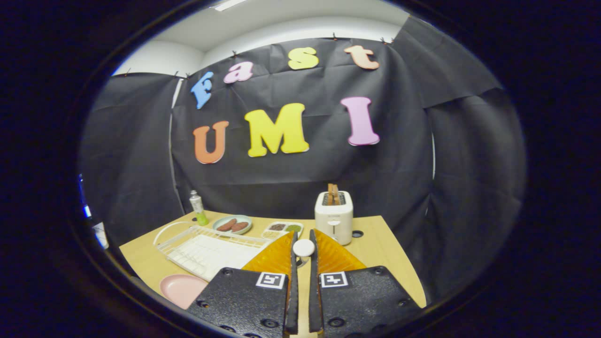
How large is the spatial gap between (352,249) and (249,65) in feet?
3.75

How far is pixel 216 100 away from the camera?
2.265 feet

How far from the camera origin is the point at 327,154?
67.5cm

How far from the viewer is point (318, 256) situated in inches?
3.50

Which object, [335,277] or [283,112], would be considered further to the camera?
[283,112]

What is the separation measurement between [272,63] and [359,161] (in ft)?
2.55

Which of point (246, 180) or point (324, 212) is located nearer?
point (324, 212)

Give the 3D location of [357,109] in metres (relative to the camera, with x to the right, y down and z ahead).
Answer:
(0.244, -0.340, 0.613)

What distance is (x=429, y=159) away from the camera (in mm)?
585

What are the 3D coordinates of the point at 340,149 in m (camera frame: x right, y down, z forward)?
(0.159, -0.124, 0.663)

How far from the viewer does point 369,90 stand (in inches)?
22.64

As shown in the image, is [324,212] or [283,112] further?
[283,112]

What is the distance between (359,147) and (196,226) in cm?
80.9

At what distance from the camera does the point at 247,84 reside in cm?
65.1

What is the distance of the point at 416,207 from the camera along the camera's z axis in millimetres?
649

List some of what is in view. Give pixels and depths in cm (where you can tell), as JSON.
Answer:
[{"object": "white dish rack", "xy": [206, 251], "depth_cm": 37.3}, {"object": "wooden table", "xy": [375, 253], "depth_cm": 36.9}, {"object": "small bottle", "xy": [197, 206], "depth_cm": 56.5}, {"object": "spoon", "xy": [304, 247], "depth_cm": 9.5}, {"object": "pink plate", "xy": [181, 287]}, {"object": "white toaster", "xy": [334, 216], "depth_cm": 42.9}]

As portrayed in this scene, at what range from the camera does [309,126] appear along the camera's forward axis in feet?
2.17

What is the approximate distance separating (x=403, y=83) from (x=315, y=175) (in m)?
0.74
